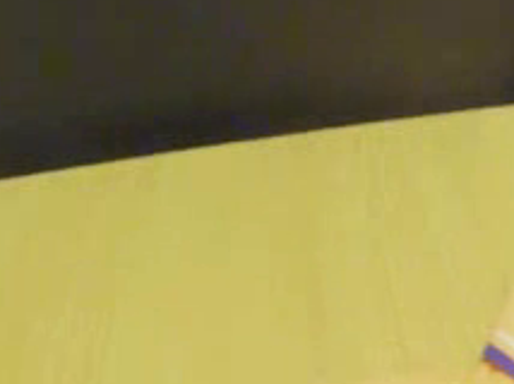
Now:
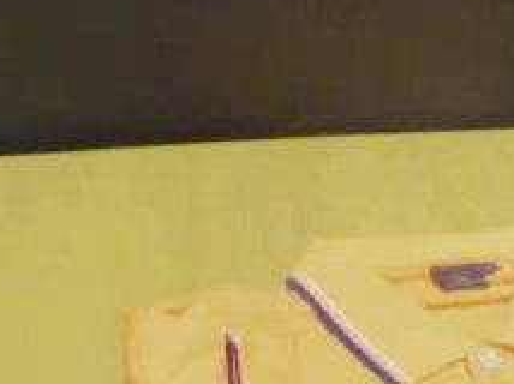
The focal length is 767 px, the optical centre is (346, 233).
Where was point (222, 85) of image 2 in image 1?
[334, 48]
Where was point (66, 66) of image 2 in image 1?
[111, 40]
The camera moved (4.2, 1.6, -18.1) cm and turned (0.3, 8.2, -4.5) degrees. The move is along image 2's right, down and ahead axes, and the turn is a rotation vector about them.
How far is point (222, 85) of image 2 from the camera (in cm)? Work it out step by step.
In image 1: (334, 48)
Lens distortion: too large to triangulate
Depth ≈ 60.4 cm
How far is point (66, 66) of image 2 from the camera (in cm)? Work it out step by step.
In image 1: (111, 40)
Lens distortion: too large to triangulate
Depth ≈ 57.5 cm
